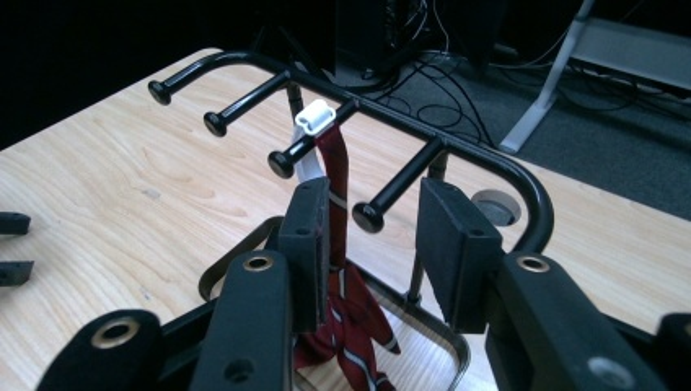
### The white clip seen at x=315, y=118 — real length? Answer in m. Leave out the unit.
0.015

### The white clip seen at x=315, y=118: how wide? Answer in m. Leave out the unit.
0.011

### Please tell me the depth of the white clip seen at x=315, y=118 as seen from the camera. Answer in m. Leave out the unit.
0.144

